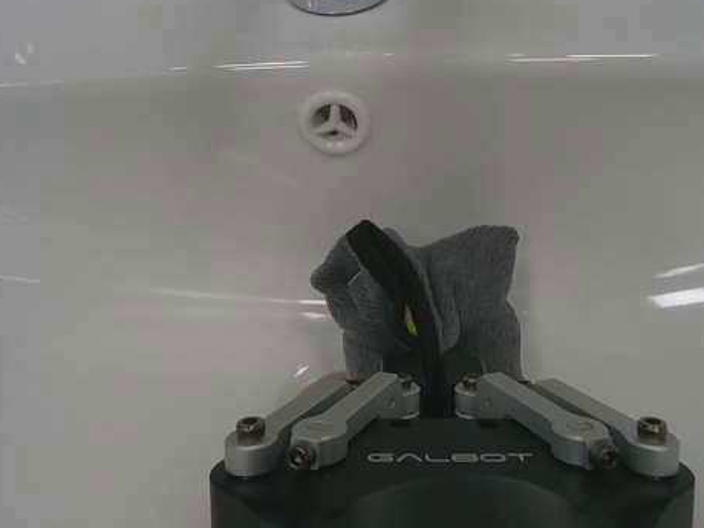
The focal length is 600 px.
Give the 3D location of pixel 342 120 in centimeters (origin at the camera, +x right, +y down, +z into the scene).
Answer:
(-0.4, -6.0, 24.6)

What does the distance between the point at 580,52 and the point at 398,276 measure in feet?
0.39

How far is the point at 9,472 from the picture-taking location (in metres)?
0.27

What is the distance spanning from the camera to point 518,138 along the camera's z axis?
242mm

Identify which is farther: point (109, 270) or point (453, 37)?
point (109, 270)

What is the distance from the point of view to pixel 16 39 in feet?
0.89

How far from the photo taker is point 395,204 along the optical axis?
267mm

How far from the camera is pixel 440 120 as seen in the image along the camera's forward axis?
242mm

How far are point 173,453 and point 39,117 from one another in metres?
0.16

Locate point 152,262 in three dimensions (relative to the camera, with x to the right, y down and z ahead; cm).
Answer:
(-9.4, -0.1, 29.1)

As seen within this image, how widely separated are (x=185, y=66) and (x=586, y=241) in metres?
0.19

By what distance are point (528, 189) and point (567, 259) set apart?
40 mm

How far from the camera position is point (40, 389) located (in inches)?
11.38

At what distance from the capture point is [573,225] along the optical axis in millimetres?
261

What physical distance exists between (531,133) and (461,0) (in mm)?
67

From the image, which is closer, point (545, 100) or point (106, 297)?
point (545, 100)

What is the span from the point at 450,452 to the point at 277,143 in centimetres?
17.0

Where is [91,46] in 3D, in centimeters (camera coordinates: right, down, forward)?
(-11.3, -9.5, 26.2)

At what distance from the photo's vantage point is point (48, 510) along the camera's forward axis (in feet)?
0.87

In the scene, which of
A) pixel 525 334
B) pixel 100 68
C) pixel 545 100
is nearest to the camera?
pixel 545 100

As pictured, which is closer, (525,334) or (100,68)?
(100,68)

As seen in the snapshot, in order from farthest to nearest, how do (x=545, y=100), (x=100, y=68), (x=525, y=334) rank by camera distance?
(x=525, y=334)
(x=100, y=68)
(x=545, y=100)

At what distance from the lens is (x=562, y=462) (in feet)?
0.39
